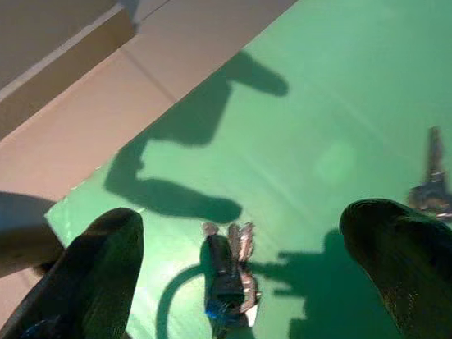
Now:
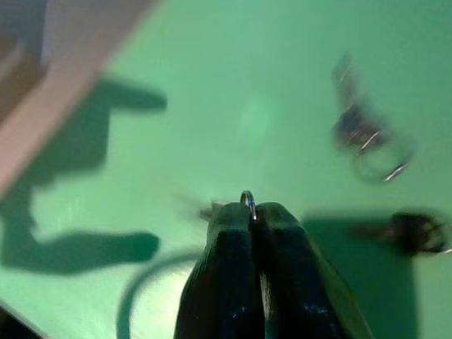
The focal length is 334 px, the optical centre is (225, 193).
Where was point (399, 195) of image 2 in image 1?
out of view
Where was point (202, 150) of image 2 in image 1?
[279, 174]
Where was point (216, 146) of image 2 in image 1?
[294, 174]
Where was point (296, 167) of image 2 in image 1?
hidden
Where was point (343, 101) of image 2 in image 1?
[431, 165]
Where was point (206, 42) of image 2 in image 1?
[312, 68]
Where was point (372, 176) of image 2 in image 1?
hidden
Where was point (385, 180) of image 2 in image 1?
hidden
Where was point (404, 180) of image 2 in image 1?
out of view
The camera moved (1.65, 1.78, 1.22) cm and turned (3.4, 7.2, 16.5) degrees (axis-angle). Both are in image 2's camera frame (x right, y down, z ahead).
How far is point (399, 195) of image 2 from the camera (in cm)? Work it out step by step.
Match in image 1: out of view, so can't triangulate
Depth by eye: about 16.1 cm
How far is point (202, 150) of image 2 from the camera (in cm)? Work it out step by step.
Match in image 1: (279, 174)
Lens distortion: small
Corrected for the turn = (279, 174) rotated by (-3.4, -7.2, -16.5) degrees = (232, 185)
Parallax in y = 185 - 150 = 35 px
Pixels from centre = 185 - 193 = -8 px
Depth = (focal length * move down - pixels from centre * move ahead) / parallax = (334 * 1.78 - (-8) * 1.22) / 35 = (594.52 - (-9.76)) / 35 = 604.28 / 35 = 17.3 cm
